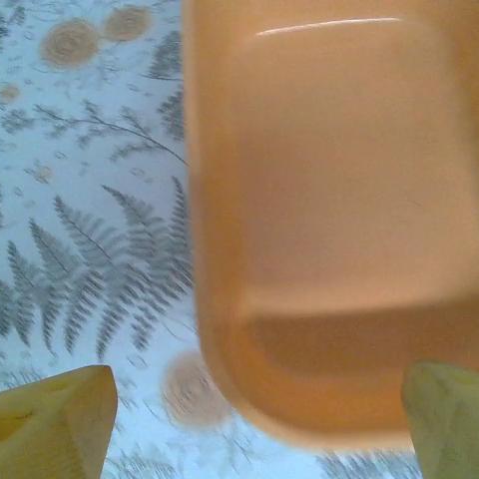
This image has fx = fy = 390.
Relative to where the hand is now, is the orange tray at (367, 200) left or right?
right
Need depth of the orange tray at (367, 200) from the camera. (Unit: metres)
0.217m
